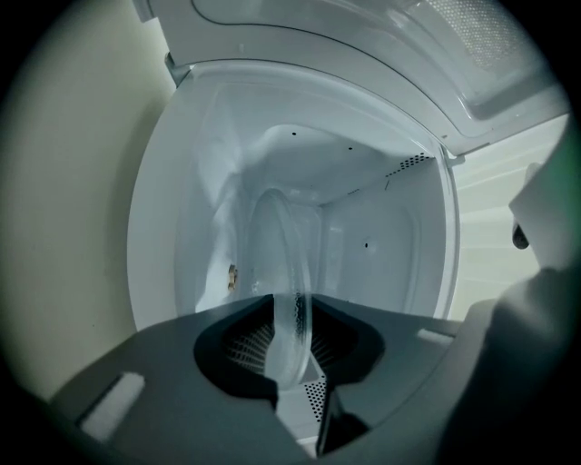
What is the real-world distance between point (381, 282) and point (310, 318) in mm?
107

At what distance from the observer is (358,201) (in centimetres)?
19.1

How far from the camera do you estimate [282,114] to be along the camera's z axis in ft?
0.27

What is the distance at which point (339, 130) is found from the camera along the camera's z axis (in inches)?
3.57

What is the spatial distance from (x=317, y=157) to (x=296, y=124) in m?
0.05

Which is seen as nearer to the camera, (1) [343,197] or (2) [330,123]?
(2) [330,123]

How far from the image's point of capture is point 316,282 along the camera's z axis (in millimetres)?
271

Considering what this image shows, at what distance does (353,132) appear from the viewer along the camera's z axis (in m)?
0.09

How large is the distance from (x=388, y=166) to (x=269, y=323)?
0.600 ft

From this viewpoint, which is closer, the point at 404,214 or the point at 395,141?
the point at 395,141

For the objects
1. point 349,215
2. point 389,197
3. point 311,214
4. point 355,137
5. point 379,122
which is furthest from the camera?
point 311,214

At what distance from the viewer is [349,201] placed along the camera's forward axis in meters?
0.21

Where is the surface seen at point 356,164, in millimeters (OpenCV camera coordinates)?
(73, -73, 132)

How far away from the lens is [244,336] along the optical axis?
64 mm

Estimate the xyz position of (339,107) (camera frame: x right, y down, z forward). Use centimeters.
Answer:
(3.3, -8.3, 7.0)

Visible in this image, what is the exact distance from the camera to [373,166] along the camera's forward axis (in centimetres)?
12.6

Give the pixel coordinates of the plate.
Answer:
(283, 264)

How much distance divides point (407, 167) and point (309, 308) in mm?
159
